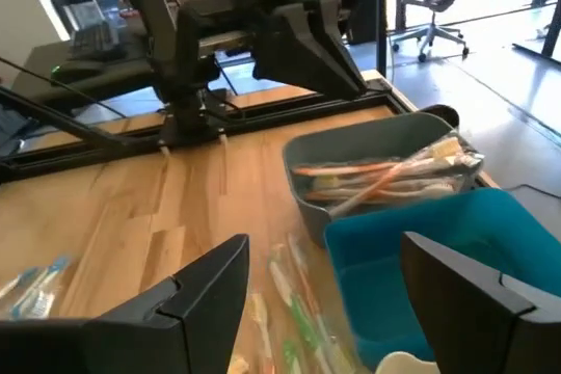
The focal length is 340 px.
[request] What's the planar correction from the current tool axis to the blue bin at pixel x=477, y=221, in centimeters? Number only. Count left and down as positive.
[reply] [-17.2, 9.9]
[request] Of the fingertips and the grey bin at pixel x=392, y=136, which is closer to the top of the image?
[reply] The grey bin at pixel x=392, y=136
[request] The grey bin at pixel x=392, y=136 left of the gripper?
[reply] No
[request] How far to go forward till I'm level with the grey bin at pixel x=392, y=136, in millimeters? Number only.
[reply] 342
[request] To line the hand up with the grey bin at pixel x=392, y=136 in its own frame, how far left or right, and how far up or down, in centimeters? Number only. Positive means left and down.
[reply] [-11.2, 3.9]
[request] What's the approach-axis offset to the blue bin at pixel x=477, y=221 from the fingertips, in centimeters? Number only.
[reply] 21.4
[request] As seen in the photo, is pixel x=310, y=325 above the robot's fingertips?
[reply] No
